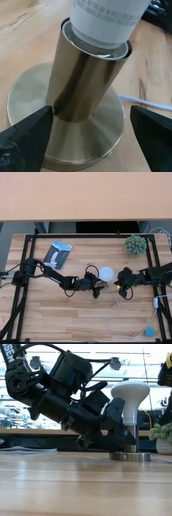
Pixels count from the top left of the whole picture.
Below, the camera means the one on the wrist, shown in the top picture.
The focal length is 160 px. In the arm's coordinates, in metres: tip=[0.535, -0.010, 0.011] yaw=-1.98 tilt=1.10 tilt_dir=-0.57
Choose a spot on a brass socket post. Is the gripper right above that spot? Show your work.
Brass socket post: pixel (85, 81)
Where the gripper would land: (82, 127)
Error right in the picture ≈ -0.013 m
Error up in the picture ≈ 0.007 m
Picture right, in the arm's axes = (cos(yaw), sin(yaw)) = (cos(-1.98), sin(-1.98)) = (-0.398, -0.917)
Picture up, in the arm's axes = (-sin(yaw), cos(yaw)) = (0.917, -0.398)
Move = error right × picture right + error up × picture up = -0.013 × (-0.398, -0.917) + 0.007 × (0.917, -0.398) = (0.012, 0.009) m
Goal = tip + move = (0.535, -0.010) + (0.012, 0.009) = (0.547, -0.001) m
Distance to move = √(0.012² + 0.009²) = 0.015 m
Lined up (within 0.02 m)? 0.015 < 0.02, so yes
